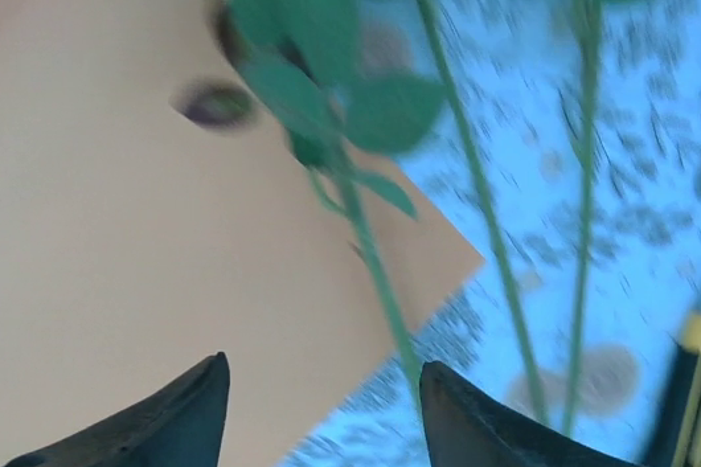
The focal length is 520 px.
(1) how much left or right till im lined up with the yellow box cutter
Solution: 21.0 cm right
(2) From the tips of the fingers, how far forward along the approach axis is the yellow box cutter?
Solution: roughly 6.6 cm
